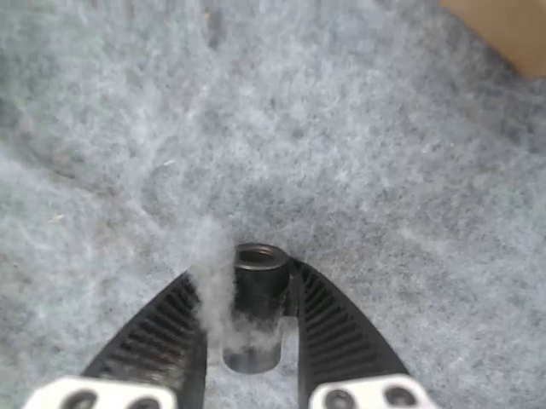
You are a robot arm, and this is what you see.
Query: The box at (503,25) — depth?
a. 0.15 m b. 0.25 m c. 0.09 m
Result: c
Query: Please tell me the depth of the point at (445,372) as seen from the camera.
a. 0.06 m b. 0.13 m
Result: b
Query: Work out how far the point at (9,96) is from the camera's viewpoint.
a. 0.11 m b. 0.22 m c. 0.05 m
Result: a
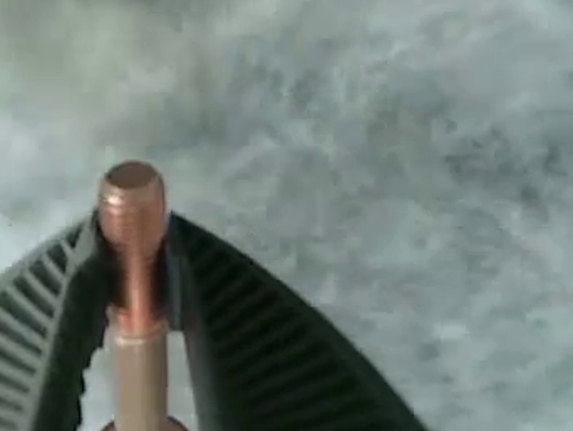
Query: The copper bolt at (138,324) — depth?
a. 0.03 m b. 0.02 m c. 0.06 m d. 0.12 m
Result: d
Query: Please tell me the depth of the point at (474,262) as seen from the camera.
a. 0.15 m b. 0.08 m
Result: a
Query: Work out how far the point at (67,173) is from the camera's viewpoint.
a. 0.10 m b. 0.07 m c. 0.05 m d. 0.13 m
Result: d
